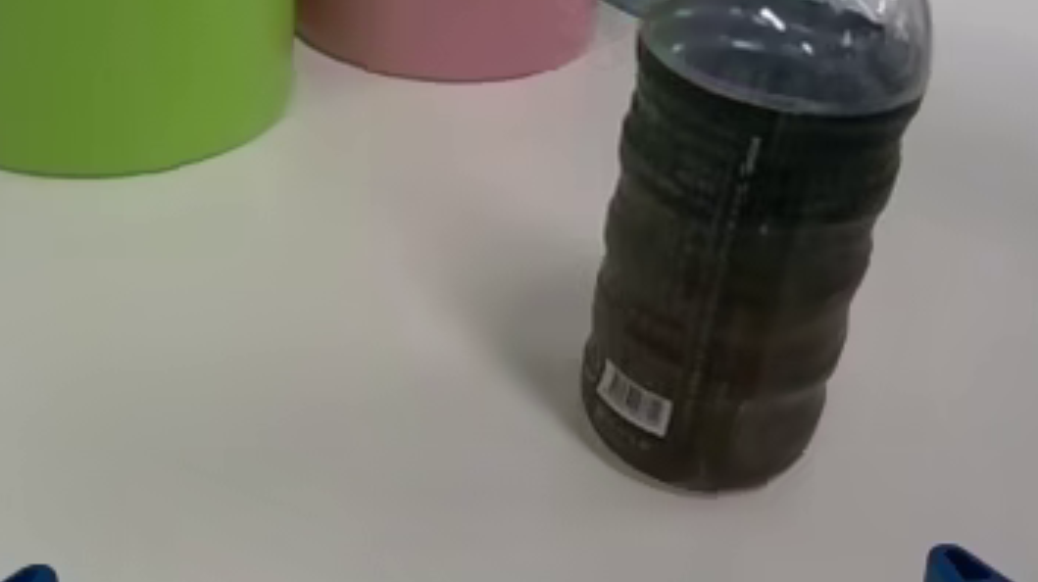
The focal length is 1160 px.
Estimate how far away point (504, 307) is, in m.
0.38
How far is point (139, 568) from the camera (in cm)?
28.1
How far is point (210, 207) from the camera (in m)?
0.41
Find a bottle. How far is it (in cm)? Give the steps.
Pixel: (766, 124)
Edges: (639, 79), (897, 161)
Apparent size = √((897 - 639)² + (161 - 79)²) = 271 px
Actual size ≈ 6.3 cm
Depth = focal length × actual size / apparent size = 1160 × 6.3 / 271 = 27.0 cm
